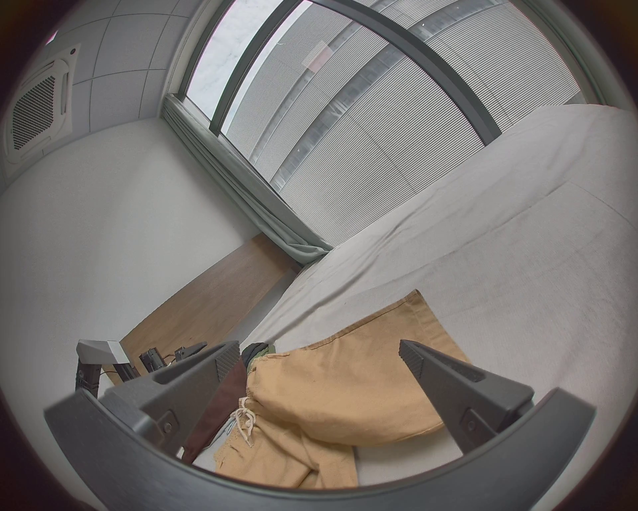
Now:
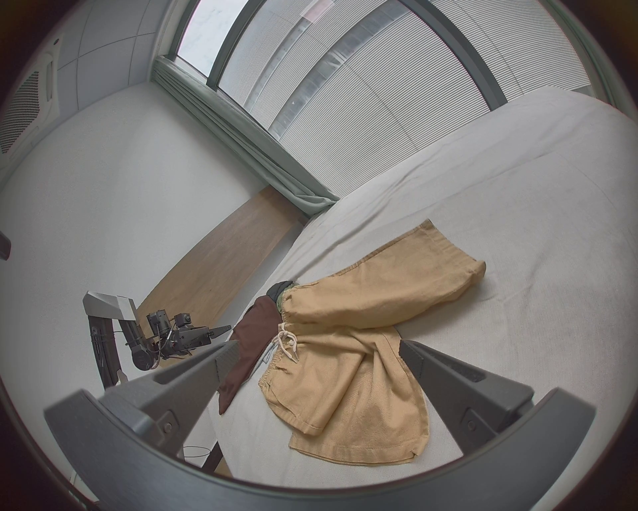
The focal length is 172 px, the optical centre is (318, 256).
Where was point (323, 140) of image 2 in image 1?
[316, 189]
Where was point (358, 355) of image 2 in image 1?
[304, 468]
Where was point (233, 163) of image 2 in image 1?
[229, 208]
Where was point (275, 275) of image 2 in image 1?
[257, 331]
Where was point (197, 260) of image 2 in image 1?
[180, 305]
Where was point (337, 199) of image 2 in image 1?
[330, 248]
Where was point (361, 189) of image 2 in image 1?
[353, 240]
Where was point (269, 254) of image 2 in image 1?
[257, 305]
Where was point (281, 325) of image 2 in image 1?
[242, 401]
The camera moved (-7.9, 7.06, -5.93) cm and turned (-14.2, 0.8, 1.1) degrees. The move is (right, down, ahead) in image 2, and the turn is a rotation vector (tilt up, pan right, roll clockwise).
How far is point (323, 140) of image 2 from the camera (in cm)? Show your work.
In image 1: (316, 189)
Lens distortion: too large to triangulate
Depth ≈ 107.3 cm
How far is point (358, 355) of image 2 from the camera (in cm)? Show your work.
In image 1: (304, 468)
Lens distortion: too large to triangulate
Depth ≈ 24.6 cm
